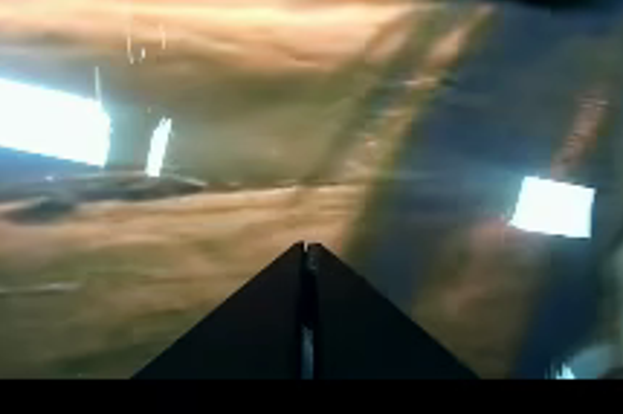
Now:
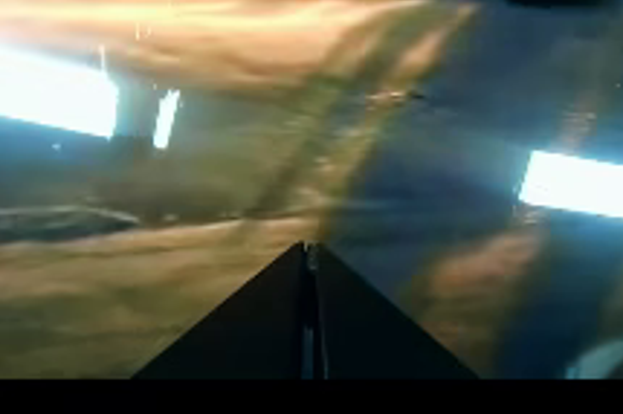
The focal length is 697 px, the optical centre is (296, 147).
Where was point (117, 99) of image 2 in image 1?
[111, 128]
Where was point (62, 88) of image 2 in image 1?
[56, 120]
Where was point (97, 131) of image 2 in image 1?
[89, 160]
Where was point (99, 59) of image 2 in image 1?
[93, 91]
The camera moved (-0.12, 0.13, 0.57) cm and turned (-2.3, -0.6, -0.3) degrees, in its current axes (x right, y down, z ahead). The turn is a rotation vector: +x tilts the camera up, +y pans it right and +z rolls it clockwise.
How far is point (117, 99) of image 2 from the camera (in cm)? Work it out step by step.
Match in image 1: (111, 128)
Lens distortion: small
With the camera's turn undone = (111, 128) rotated by (2.3, 0.6, 0.3) degrees = (119, 99)
Disparity in x = 119 − 117 = 2 px, too small to triangulate
Estimated depth ≈ 36.2 cm
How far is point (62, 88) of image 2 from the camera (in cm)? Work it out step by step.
Match in image 1: (56, 120)
Lens distortion: small
With the camera's turn undone = (56, 120) rotated by (2.3, 0.6, 0.3) degrees = (64, 91)
Disparity in y = 91 − 88 = 3 px, too small to triangulate
Estimated depth ≈ 35.7 cm
